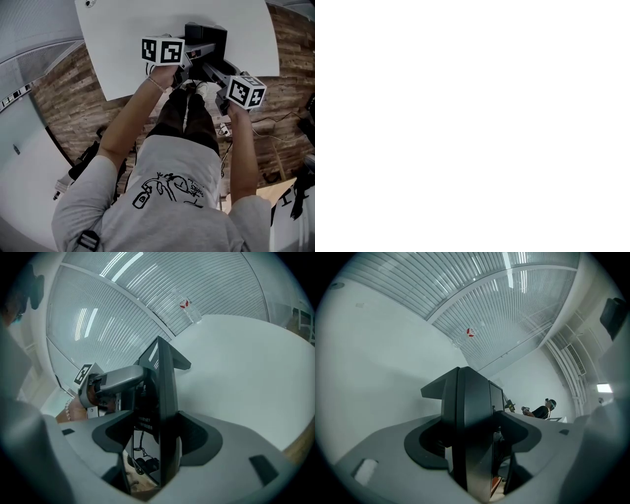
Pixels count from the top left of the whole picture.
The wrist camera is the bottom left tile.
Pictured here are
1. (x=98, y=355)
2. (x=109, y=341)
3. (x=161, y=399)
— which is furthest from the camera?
(x=98, y=355)

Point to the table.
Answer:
[246,365]

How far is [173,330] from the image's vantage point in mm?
482

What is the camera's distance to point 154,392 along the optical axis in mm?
101

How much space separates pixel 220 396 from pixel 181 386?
0.10 meters

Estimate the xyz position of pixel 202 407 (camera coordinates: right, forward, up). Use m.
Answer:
(0.084, 0.122, -0.059)

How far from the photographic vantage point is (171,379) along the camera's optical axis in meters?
0.10

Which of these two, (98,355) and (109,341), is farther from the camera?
(98,355)

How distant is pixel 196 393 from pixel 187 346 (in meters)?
0.23

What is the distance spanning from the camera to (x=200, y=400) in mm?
132

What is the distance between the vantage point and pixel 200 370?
17.7 centimetres

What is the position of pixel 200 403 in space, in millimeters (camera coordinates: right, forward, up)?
(84, 130, -53)

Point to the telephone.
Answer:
[164, 380]

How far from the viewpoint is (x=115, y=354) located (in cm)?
63.1

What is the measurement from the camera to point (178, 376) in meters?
0.23

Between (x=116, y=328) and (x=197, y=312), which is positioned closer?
(x=197, y=312)

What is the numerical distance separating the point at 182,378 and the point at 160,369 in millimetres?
129

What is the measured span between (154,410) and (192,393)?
105 millimetres

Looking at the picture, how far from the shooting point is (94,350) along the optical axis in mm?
599
